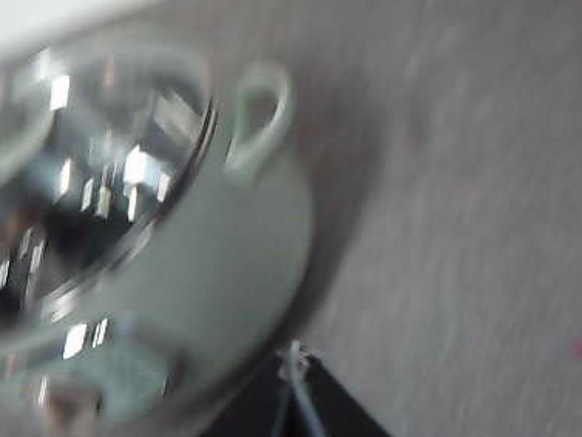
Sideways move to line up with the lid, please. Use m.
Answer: 0.153 meters to the left, roughly.
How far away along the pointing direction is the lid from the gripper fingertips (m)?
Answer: The lid is 0.351 meters ahead.
